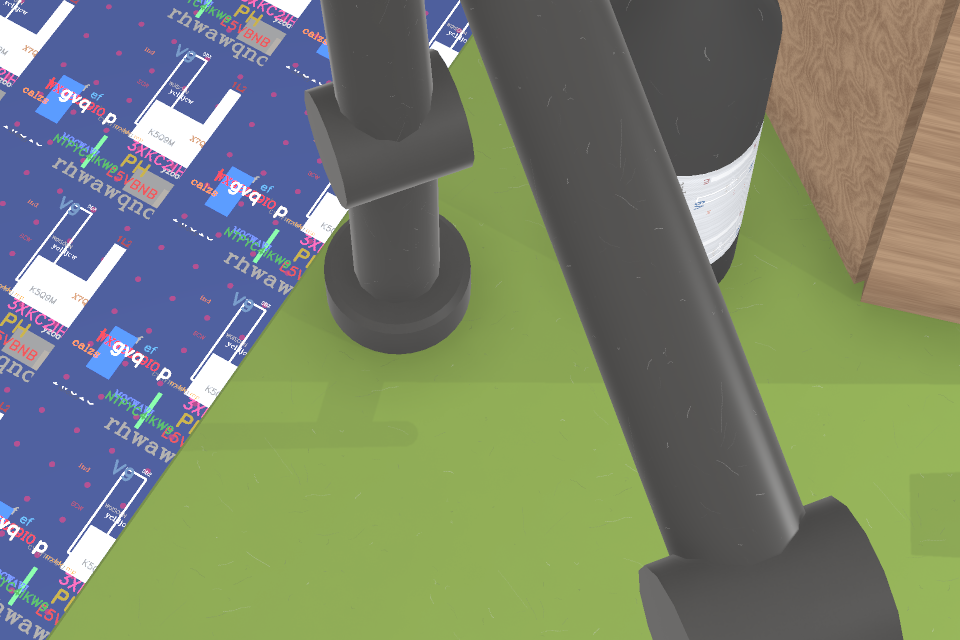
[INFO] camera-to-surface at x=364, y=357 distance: 1.4 meters
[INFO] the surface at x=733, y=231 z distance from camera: 1.3 meters
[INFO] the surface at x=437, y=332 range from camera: 1.4 meters
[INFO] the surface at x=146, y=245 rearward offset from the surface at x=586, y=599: 0.8 meters
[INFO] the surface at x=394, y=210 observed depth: 1.3 meters
